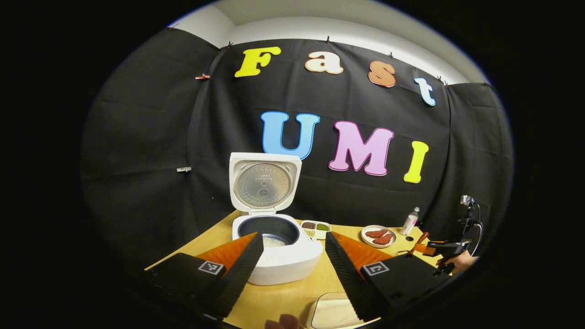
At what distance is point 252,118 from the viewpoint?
777 mm

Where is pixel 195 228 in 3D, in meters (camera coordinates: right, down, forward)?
(-0.772, 0.532, 0.876)

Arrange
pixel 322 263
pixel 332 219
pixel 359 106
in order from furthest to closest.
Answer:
pixel 332 219, pixel 359 106, pixel 322 263

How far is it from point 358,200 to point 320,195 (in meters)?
0.231

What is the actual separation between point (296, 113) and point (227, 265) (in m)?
0.788

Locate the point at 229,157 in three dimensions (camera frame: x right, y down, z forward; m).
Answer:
(-0.388, -0.078, 0.824)

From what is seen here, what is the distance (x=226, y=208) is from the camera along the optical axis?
2.936 feet

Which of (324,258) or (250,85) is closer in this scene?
(324,258)

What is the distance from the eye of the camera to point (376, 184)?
2.418 feet

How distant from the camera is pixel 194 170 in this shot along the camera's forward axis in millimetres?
831

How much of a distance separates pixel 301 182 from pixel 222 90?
0.848 meters

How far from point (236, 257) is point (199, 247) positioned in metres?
0.512

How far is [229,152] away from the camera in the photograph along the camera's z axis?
0.819 meters

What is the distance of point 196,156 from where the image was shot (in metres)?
0.830

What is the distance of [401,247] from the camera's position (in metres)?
0.485

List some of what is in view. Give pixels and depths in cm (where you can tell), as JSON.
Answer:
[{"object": "white rice cooker", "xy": [285, 262]}, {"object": "dark inner pot", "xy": [269, 230], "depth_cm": 53.9}, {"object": "white container", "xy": [334, 313]}]

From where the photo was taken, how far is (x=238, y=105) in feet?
2.536

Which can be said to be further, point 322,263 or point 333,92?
point 333,92
